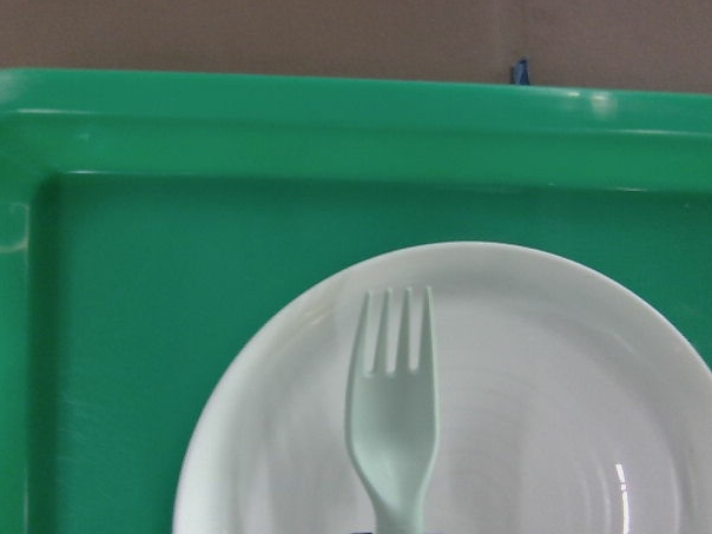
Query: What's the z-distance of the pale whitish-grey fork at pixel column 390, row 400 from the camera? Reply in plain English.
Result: I'd say 159 millimetres.
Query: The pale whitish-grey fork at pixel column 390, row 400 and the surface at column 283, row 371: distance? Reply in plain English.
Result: About 39 millimetres apart.
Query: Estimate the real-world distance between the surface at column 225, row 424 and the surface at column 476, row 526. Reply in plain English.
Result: Around 91 millimetres.
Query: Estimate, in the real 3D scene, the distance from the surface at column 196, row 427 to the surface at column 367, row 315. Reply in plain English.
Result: Looks like 65 millimetres.
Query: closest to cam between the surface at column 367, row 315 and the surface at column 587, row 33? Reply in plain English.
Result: The surface at column 367, row 315, by the look of it.
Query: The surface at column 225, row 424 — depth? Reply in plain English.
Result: I'd estimate 173 millimetres.
